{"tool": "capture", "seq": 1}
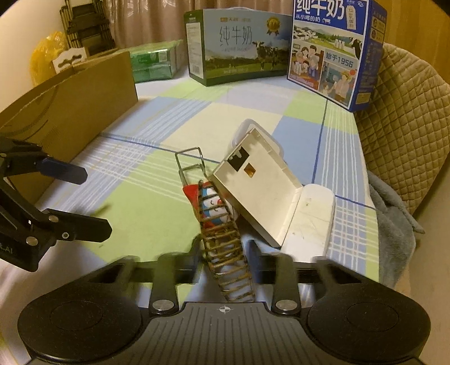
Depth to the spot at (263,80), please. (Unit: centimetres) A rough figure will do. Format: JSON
{"result_cm": 50}

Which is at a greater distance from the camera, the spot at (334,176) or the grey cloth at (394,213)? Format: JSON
{"result": "grey cloth at (394,213)"}

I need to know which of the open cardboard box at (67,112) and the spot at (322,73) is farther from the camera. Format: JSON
{"result": "spot at (322,73)"}

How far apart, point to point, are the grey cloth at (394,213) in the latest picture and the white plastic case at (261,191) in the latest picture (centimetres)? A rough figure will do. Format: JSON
{"result_cm": 54}

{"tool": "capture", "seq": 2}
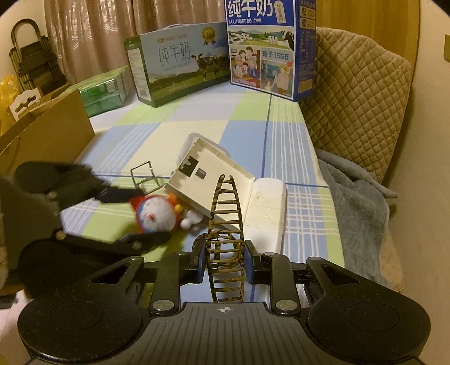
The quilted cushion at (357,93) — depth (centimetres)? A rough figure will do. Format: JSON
{"result_cm": 48}

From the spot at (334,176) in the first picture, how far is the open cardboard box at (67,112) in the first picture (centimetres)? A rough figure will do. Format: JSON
{"result_cm": 41}

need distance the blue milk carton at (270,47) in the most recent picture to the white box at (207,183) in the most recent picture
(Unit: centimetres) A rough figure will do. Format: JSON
{"result_cm": 39}

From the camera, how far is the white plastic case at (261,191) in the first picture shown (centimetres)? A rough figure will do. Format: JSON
{"result_cm": 20}

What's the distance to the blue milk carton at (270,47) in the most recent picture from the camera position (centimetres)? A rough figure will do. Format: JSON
{"result_cm": 40}

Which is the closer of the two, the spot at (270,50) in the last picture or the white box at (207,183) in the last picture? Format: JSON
{"result": "white box at (207,183) in the last picture"}

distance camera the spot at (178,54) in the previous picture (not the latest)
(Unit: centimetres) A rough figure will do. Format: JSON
{"result_cm": 56}

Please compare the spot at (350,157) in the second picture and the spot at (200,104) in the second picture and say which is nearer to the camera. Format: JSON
{"result": "spot at (200,104) in the second picture"}

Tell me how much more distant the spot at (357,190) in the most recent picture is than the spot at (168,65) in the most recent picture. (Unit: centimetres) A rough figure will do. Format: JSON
{"result_cm": 10}

